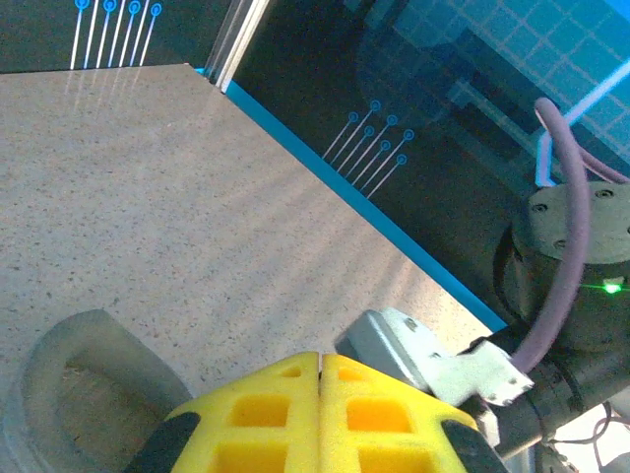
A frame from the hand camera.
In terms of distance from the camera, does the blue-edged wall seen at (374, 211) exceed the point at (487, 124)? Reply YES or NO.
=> YES
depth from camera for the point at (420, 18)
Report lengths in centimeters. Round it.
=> 56
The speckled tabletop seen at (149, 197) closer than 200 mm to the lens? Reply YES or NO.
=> NO
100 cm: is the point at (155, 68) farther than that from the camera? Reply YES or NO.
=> NO
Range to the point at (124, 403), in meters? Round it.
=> 0.27
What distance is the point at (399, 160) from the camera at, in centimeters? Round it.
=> 66
